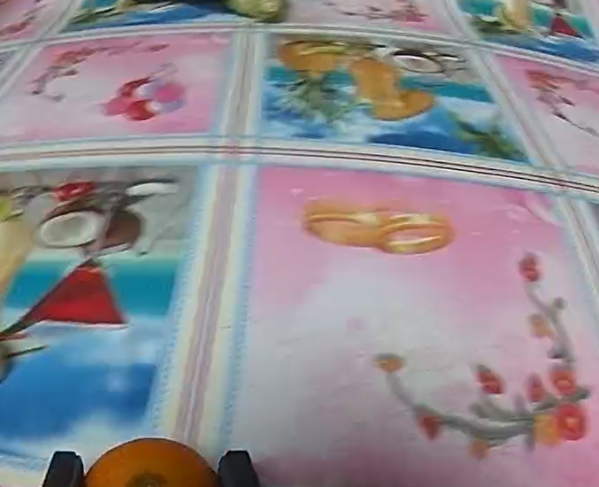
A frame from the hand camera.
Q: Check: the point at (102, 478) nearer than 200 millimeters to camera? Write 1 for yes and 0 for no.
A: 1
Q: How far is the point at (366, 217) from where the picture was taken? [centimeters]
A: 19.7
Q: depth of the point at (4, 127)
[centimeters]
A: 24.1
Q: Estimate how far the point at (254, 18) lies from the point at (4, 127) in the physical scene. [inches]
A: 7.1
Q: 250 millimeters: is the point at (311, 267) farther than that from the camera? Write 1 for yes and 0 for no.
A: 0
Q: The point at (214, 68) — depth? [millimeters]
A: 282
